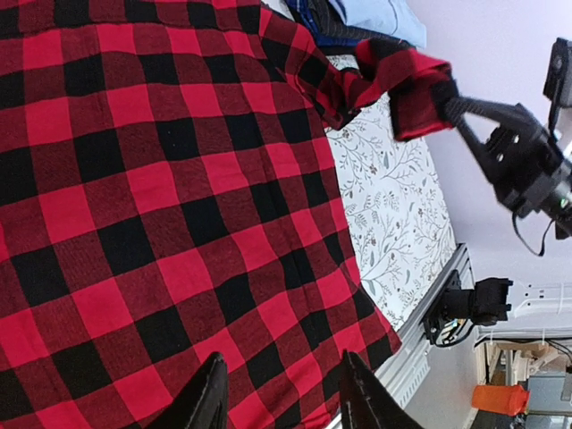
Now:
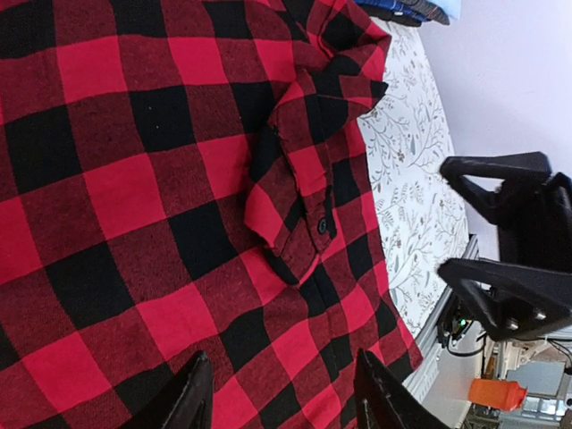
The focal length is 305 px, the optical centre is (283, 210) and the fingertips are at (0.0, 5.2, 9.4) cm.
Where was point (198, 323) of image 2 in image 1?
[199, 278]
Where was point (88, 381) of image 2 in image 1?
[116, 316]
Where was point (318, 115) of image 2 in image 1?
[291, 138]
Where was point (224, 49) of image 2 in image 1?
[219, 91]
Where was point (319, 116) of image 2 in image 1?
[292, 139]
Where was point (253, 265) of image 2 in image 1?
[241, 242]
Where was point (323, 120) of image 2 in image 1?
[295, 142]
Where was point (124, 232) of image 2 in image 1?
[151, 210]
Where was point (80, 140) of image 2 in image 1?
[125, 151]
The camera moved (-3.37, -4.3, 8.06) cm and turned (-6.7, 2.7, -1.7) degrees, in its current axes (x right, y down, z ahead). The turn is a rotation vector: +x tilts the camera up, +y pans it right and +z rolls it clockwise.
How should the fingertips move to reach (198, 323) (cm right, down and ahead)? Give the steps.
In image 1: (199, 278)
Lens distortion: small
Without the rotation = (199, 278) rotated by (6.7, -2.7, 1.7) degrees = (184, 239)
Parallax in y = 239 - 323 = -84 px
Pixels from centre = 239 - 210 = 29 px
Depth = (focal length * move down - pixels from centre * move ahead) / parallax = (305 * (-4.3) - 29 * 8.06) / (-84) = (-1311.5 - 233.74) / (-84) = -1545.24 / (-84) = 18.4 cm
Right of the camera: about -5.5 cm
Down from the camera: about 7.3 cm
Offset = (right, down, depth) - fingertips = (-5.5, 7.3, 18.4) - (0.0, 5.2, 9.4) = (-5.5, 2.1, 9.0) cm
Between the fingers? no
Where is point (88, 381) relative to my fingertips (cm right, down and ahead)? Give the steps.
In image 1: (116, 316)
Lens distortion: too large to triangulate
Depth: about 13.1 cm
Right of the camera: about -11.1 cm
Down from the camera: about 9.8 cm
Offset = (right, down, depth) - fingertips = (-11.1, 9.8, 13.1) - (0.0, 5.2, 9.4) = (-11.1, 4.6, 3.7) cm
Between the fingers? no
